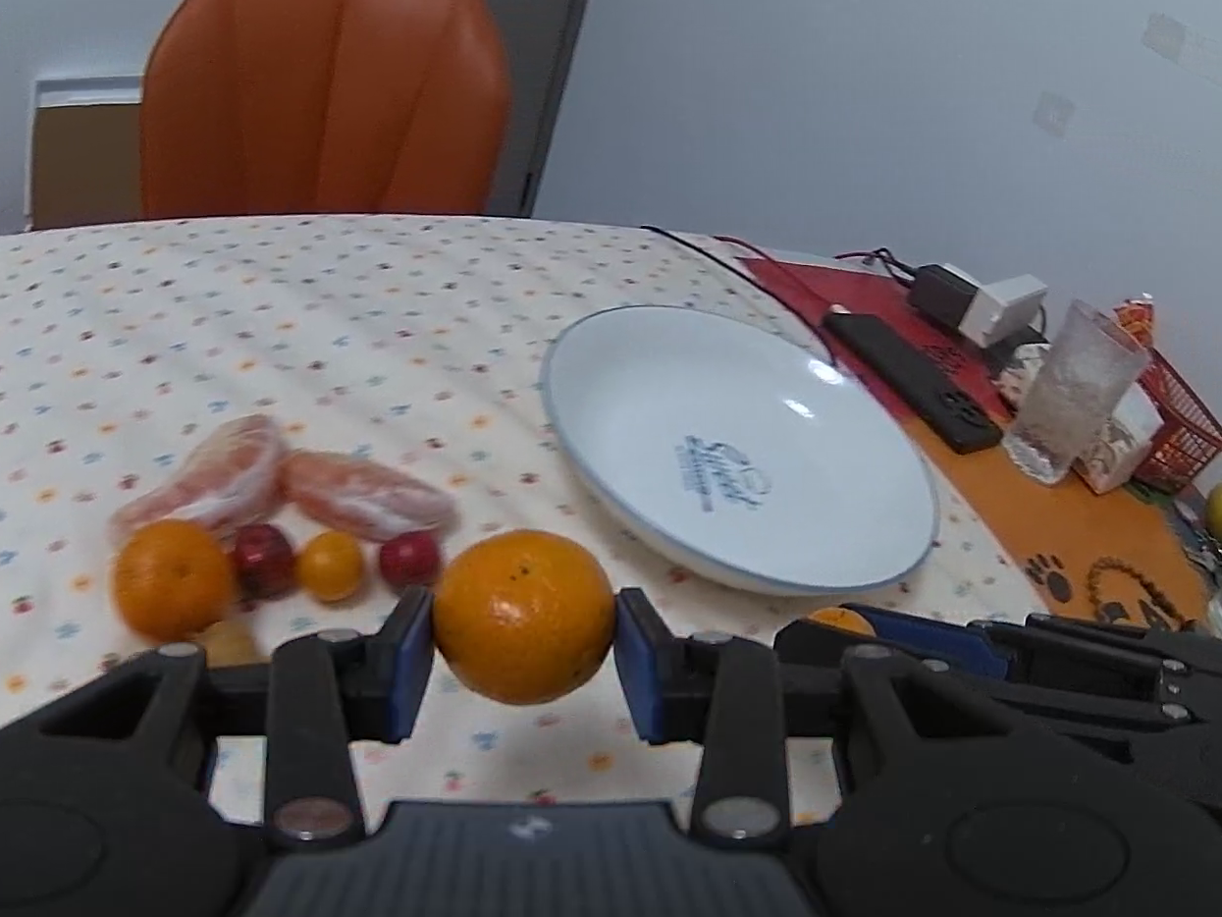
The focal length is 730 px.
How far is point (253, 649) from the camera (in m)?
0.213
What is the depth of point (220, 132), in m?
0.830
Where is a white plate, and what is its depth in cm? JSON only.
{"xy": [746, 460], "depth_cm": 37.2}
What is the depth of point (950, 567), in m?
0.345
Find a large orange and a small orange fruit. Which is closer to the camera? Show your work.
Large orange: pixel (523, 607), depth ~ 13.6 cm
Small orange fruit: pixel (174, 580), depth ~ 20.8 cm
Comparison: 13.6 < 20.8
Closer to the camera: large orange
